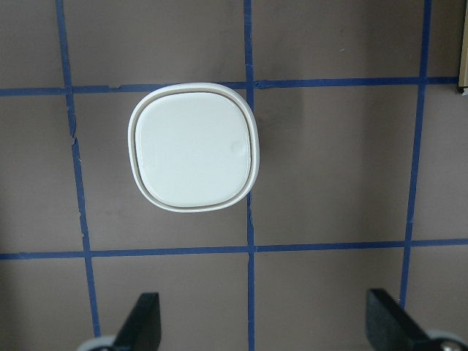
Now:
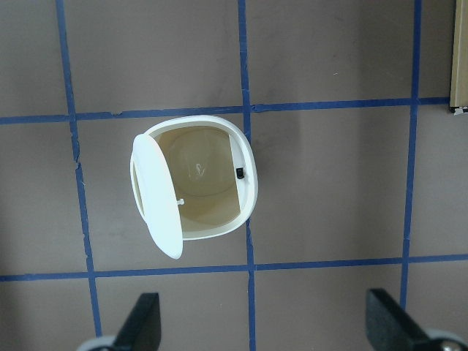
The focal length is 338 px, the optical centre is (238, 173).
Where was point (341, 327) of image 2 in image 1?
[341, 310]
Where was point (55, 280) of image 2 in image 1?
[51, 259]
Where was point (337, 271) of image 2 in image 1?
[338, 254]
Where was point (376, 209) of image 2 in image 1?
[379, 191]
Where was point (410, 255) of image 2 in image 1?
[413, 239]
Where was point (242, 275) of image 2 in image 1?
[242, 256]
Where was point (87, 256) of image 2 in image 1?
[83, 235]
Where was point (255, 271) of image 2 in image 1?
[255, 253]
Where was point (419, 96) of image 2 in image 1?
[427, 75]
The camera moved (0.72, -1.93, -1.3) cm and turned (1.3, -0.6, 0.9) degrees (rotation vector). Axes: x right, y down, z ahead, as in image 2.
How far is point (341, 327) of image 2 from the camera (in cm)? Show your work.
Same point in image 1: (341, 310)
Lens distortion: small
Without the rotation = (341, 310) rotated by (-1.3, 0.6, -0.9) degrees = (348, 318)
Disparity in y = 318 − 327 = -9 px, too small to triangulate
Depth by eye ≈ 54.2 cm
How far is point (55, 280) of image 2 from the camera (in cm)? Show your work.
Same point in image 1: (51, 259)
Lens distortion: small
Without the rotation = (51, 259) rotated by (-1.3, 0.6, -0.9) degrees = (56, 270)
Disparity in y = 270 − 280 = -10 px
Pixels from centre = 270 − 173 = 97 px
Depth = (focal length × move down − pixels from centre × move ahead) / disparity = (338 × (-1.93) − 97 × (-1.3)) / (-10) = (-652.34 − (-126.1)) / (-10) = -526.24 / (-10) = 52.6 cm
